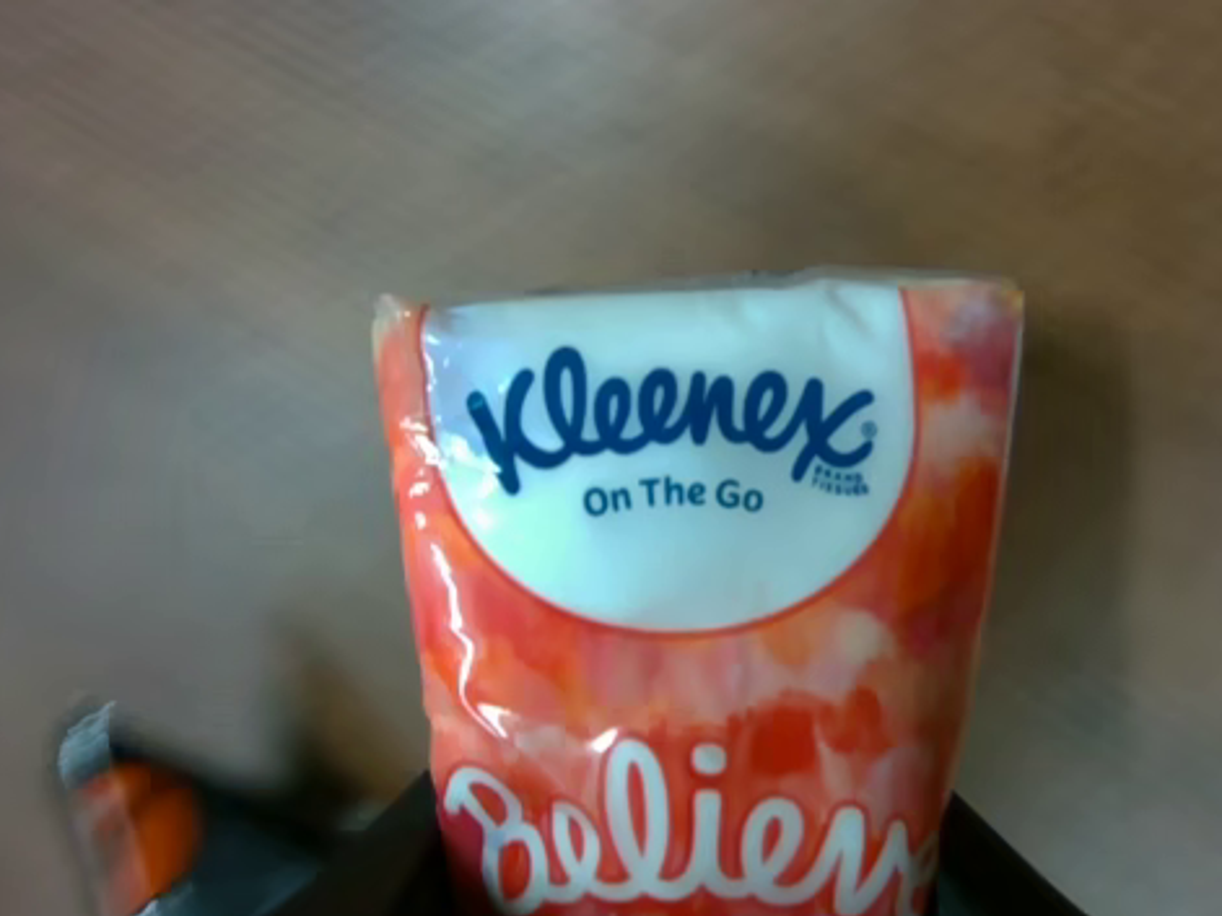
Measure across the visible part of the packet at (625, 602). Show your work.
Physical size ≈ 4.6 cm
Edge pixels: (413, 602), (984, 602)
Size in the image = 984 - 413 = 571 px
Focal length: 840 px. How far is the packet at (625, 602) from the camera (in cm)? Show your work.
Distance = focal length · physical size / size in the image = 840 · 4.6 / 571 = 6.8 cm
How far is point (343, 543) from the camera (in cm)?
12.9
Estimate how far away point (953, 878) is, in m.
0.07
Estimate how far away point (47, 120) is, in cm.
12.3
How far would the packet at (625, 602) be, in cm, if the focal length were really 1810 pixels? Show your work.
Distance = focal length · physical size / size in the image = 1810 · 4.6 / 571 = 14.6 cm
